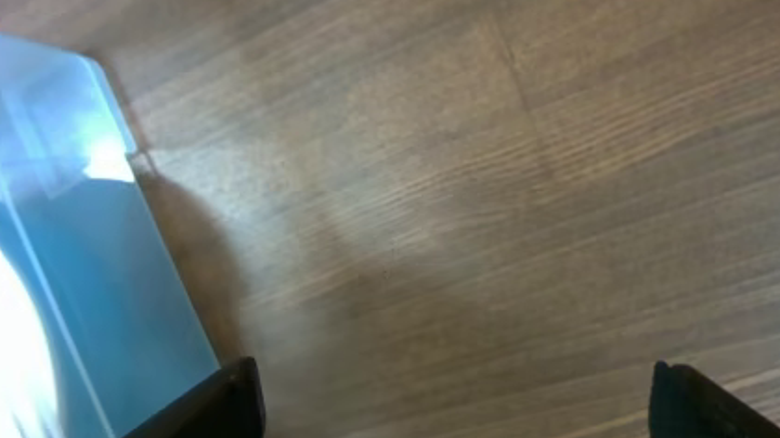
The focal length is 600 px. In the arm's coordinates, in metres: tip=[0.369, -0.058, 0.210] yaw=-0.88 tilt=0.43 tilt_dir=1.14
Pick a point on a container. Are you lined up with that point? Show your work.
Container: at (45, 344)
Going straight down, the gripper lands at: (557, 215)
Gap right in the picture ≈ -0.212 m
Gap up in the picture ≈ -0.049 m
Picture right, in the arm's axes = (cos(yaw), sin(yaw)) = (cos(-0.88), sin(-0.88)) = (0.637, -0.771)
Picture up, in the arm's axes = (-sin(yaw), cos(yaw)) = (0.771, 0.637)
Move = gap right × picture right + gap up × picture up = -0.212 × (0.637, -0.771) + (-0.049) × (0.771, 0.637) = (-0.173, 0.132) m
New position = tip + move = (0.369, -0.058) + (-0.173, 0.132) = (0.196, 0.074) m
Distance to move = √((-0.173)² + 0.132²) = 0.218 m
Lined up (within 0.02 m)? 0.218 ≥ 0.02, so no
